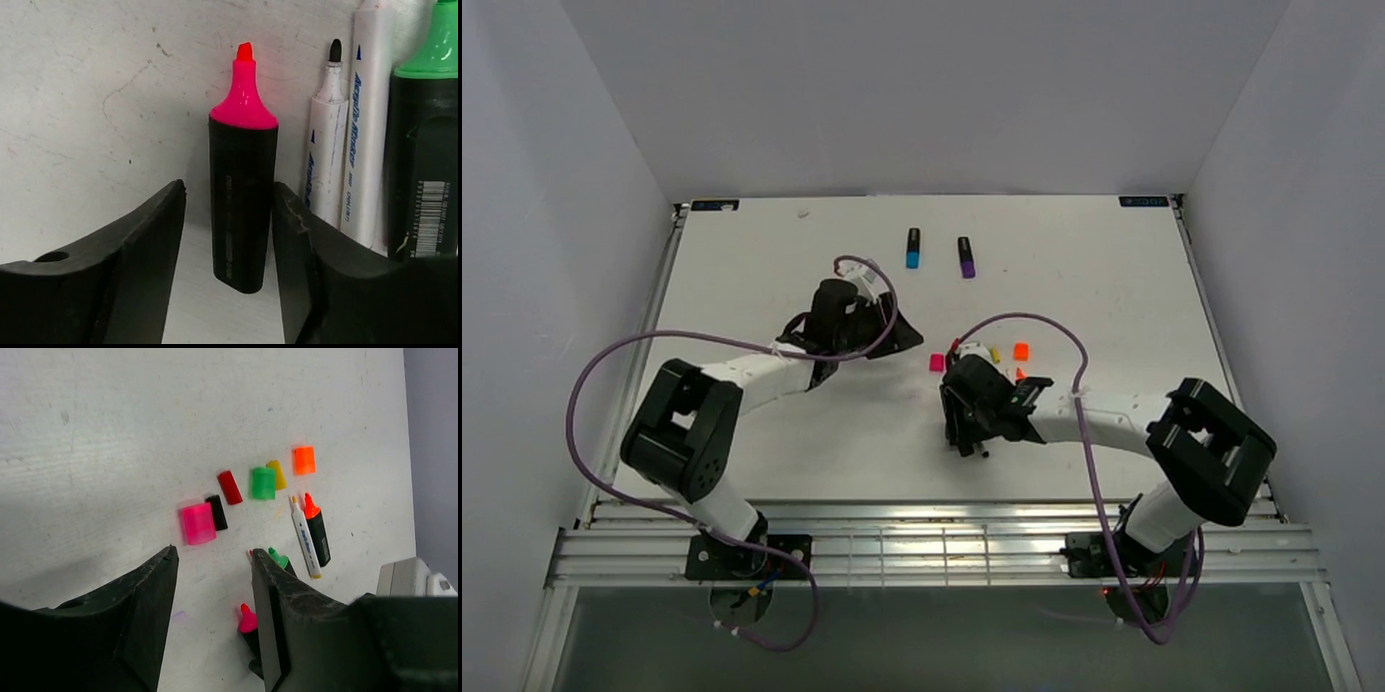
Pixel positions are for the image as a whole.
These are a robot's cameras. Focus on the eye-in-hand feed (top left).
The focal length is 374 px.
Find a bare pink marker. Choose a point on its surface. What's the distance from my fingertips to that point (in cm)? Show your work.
Where the fingertips would meet: pixel (227, 191), depth ~ 14.9 cm
Bare pink marker: pixel (242, 173), depth ~ 13.4 cm
Forward = object depth - fingertip depth = 13.4 - 14.9 = -1.5 cm
Right of the fingertips ~ 0.6 cm
Down from the fingertips ~ -0.8 cm
Straight-line distance = sqrt(forward**2 + right**2 + down**2) = sqrt((-1.5)**2 + 0.6**2 + (-0.8)**2) = 1.8 cm
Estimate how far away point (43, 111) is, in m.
0.163
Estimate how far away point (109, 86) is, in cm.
15.2
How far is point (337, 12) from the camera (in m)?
0.125
